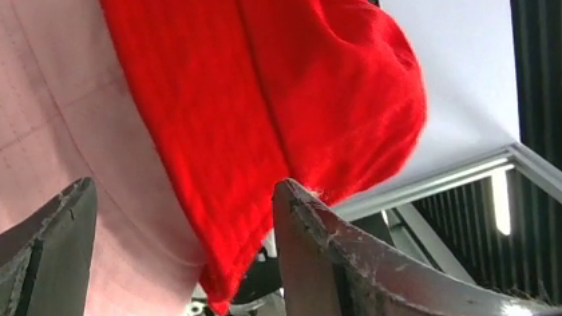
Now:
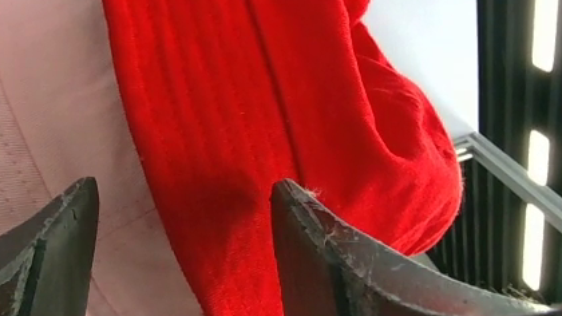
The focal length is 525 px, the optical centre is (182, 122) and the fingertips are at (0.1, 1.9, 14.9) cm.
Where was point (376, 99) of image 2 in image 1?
[331, 8]
